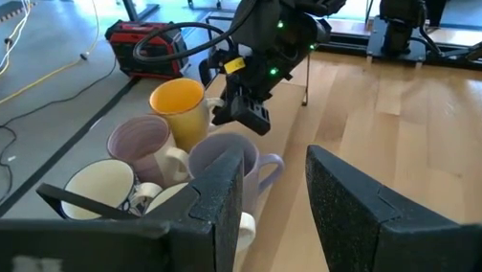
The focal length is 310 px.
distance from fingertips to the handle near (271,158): 28.6 cm
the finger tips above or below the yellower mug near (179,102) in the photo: Below
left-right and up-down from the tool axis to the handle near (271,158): Right 2.2 cm, down 14.3 cm
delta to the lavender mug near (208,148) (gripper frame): Left 5.8 cm, down 14.0 cm, forward 26.5 cm
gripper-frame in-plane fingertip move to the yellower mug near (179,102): Left 11.6 cm, down 11.3 cm
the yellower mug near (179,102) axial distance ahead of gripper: 36.5 cm
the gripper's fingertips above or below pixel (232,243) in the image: Above
